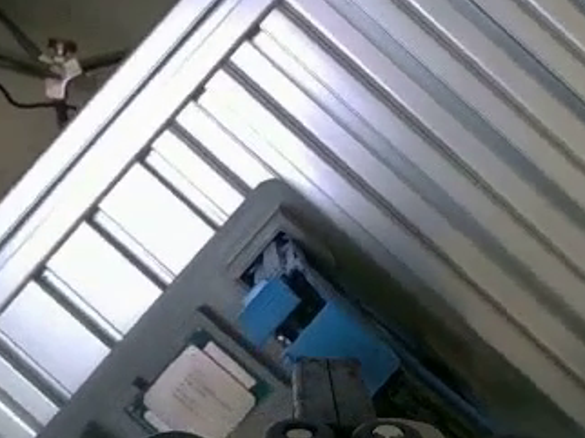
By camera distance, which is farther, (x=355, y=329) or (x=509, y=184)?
(x=509, y=184)

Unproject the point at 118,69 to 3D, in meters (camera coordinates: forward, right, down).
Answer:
(0.345, -0.085, -0.073)

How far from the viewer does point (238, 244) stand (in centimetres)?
34.6

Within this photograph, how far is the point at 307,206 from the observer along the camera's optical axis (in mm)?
352

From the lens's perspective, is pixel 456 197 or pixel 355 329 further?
pixel 456 197

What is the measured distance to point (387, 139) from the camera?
0.351 metres

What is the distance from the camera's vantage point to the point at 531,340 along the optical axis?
1.181ft

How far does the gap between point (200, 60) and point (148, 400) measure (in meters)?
0.163

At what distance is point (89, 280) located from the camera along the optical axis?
0.354 meters

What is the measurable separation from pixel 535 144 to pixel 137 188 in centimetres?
19.6

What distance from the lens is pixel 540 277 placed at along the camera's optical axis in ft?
1.171

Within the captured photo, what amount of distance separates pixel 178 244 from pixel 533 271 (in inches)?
6.87

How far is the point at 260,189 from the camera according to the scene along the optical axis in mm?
347

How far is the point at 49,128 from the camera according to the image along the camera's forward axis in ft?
3.852

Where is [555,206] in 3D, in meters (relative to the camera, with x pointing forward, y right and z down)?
(0.354, 0.129, -0.007)

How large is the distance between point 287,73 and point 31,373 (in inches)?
7.75

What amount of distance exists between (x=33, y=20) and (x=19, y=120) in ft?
0.549

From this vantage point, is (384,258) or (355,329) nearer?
(355,329)

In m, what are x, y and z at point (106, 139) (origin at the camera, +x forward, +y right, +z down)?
(0.349, -0.092, -0.040)

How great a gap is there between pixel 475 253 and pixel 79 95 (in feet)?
2.006

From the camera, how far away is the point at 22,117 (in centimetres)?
117.1
